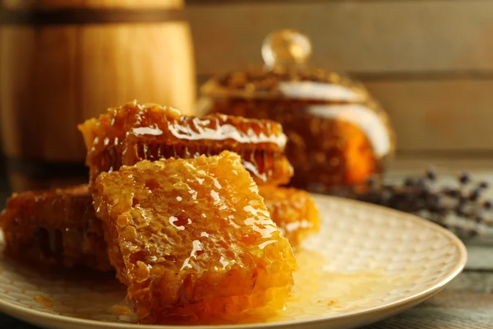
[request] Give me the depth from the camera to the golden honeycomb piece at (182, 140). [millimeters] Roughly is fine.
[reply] 397 mm
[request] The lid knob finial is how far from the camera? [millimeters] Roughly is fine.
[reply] 564 mm
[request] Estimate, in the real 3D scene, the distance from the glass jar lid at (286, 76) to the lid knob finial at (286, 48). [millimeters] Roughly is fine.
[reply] 17 mm
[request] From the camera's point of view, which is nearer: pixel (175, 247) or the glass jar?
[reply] pixel (175, 247)
